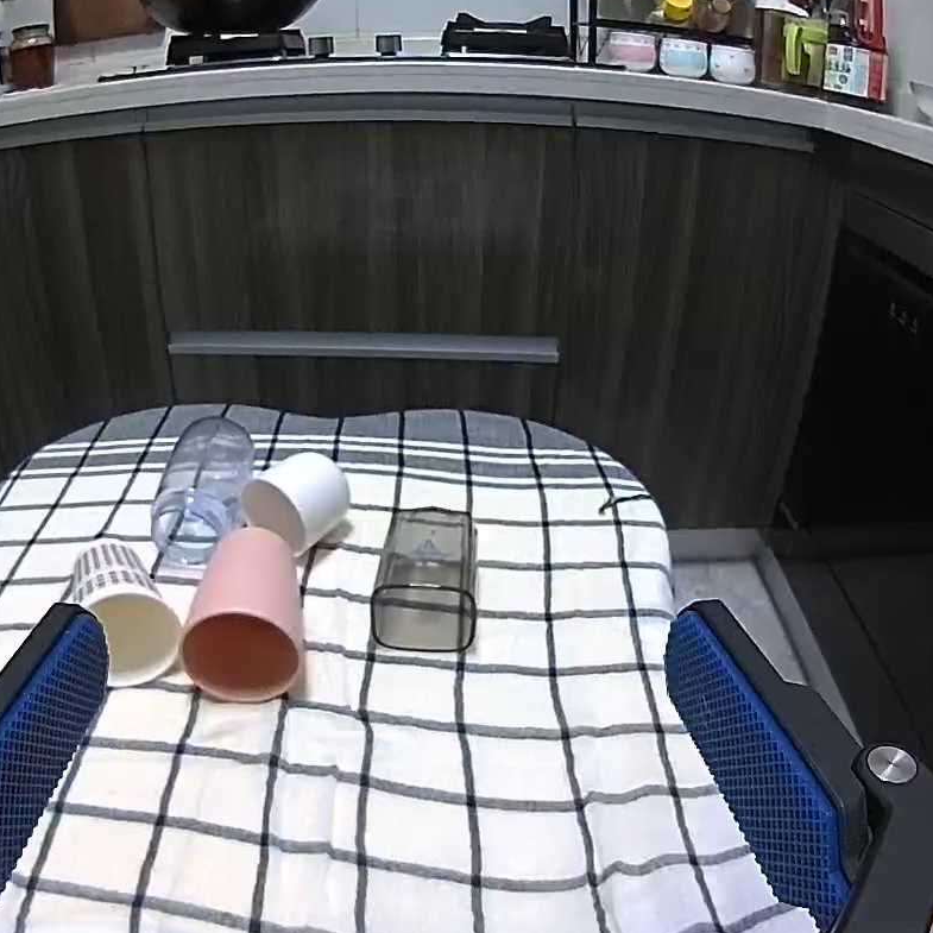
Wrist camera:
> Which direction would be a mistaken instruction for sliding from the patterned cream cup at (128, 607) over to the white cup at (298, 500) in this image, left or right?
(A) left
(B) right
A
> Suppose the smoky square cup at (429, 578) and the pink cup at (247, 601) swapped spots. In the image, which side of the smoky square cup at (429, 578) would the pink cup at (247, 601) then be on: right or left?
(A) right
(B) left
A
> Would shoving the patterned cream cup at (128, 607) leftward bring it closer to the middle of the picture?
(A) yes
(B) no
B
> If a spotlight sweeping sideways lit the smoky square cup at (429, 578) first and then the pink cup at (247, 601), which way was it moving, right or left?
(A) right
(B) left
B
